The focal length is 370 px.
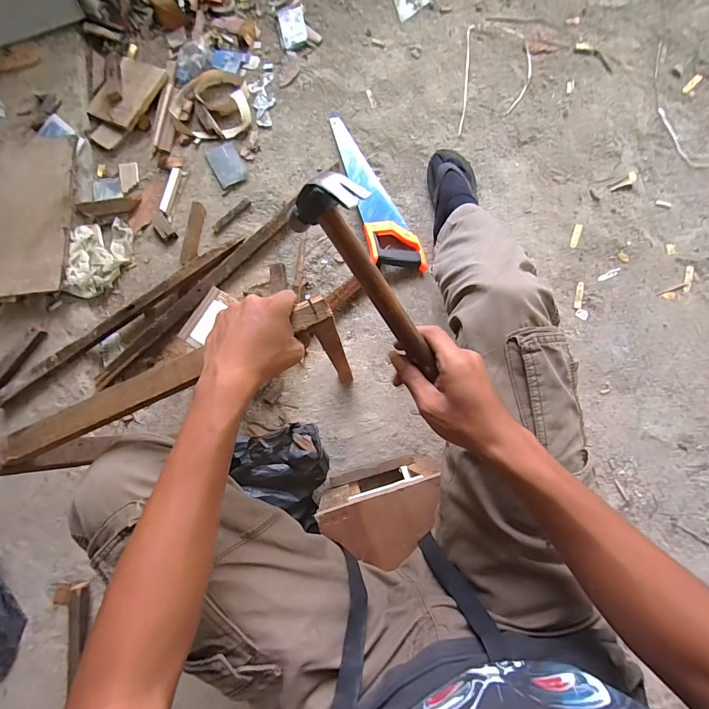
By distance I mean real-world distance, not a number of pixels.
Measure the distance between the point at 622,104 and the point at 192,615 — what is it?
4.055 ft

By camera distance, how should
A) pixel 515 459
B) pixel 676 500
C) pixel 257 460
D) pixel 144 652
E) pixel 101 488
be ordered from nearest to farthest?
1. pixel 144 652
2. pixel 515 459
3. pixel 101 488
4. pixel 257 460
5. pixel 676 500

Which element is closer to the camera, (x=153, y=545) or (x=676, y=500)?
(x=153, y=545)

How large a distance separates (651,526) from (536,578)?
52.8cm

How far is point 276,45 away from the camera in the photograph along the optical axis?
92.7cm

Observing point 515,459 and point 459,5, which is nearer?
point 515,459

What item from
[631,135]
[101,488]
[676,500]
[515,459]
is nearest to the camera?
[515,459]

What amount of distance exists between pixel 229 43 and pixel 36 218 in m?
0.631

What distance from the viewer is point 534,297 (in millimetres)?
399

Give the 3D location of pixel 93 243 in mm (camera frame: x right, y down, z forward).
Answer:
(-585, -248, 826)

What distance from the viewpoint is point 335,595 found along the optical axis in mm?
408

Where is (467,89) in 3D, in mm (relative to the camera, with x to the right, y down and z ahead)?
(273, -642, 895)

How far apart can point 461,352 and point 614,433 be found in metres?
0.617

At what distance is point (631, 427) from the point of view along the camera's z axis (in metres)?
0.745

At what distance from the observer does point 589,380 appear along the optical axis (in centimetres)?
76.9

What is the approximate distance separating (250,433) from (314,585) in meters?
0.396

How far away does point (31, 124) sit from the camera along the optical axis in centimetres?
87.8

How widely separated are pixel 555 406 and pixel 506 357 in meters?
0.068

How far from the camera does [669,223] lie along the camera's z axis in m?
0.816

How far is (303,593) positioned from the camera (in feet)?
1.288

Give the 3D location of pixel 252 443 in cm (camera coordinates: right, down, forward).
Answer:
(-18.9, 16.3, 68.0)

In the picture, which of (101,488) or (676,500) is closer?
(101,488)

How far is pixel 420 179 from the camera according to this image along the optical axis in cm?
86.9
